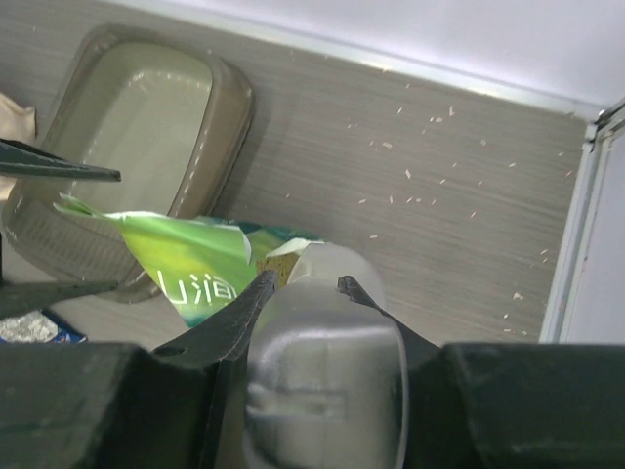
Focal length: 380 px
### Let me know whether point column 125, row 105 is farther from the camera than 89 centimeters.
No.

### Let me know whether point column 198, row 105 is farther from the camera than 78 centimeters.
No.

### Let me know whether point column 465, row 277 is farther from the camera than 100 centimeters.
No.

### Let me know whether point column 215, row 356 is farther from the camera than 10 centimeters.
No.

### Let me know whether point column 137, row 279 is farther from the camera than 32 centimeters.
Yes.

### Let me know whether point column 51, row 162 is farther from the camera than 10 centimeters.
Yes.

